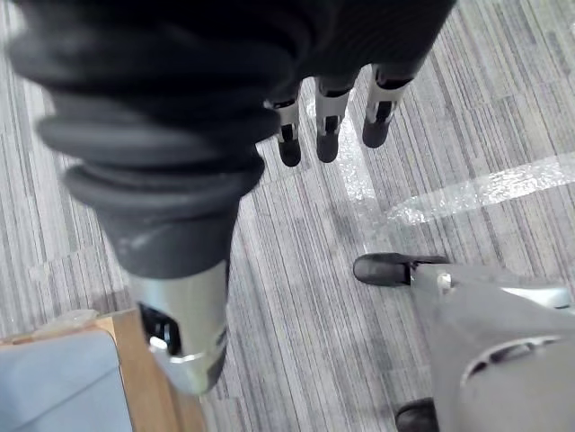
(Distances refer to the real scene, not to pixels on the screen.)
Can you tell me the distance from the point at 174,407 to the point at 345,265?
0.517m

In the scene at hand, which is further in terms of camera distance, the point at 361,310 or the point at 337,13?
the point at 361,310

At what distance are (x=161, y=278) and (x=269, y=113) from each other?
0.044 m

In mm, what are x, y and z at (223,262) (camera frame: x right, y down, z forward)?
(-13, 8, 71)

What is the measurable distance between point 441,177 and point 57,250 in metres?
0.986

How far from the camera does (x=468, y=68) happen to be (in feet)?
1.940

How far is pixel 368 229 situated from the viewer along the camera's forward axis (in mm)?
608

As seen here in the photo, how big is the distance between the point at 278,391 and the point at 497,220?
0.583 metres

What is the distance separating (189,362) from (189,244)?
4.3 cm

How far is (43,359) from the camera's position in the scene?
43.0 cm

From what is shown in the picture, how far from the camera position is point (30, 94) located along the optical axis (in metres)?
0.842

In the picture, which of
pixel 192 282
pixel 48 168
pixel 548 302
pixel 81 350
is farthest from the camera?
pixel 48 168

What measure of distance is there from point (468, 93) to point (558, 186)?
25.0 cm

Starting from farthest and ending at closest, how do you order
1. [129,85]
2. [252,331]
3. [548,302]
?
1. [252,331]
2. [548,302]
3. [129,85]

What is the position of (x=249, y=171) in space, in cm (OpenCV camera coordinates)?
(-0.6, -1.3, 6.3)

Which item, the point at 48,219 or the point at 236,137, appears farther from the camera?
the point at 48,219

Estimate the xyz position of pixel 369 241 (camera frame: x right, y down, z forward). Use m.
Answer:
(0.205, 0.025, 0.606)

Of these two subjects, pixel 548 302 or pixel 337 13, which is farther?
pixel 548 302

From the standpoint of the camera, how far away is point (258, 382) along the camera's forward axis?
661 millimetres

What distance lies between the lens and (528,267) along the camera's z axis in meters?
0.541

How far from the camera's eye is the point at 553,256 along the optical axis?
533 millimetres

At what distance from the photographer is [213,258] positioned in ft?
0.220

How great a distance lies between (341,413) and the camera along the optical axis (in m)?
0.614
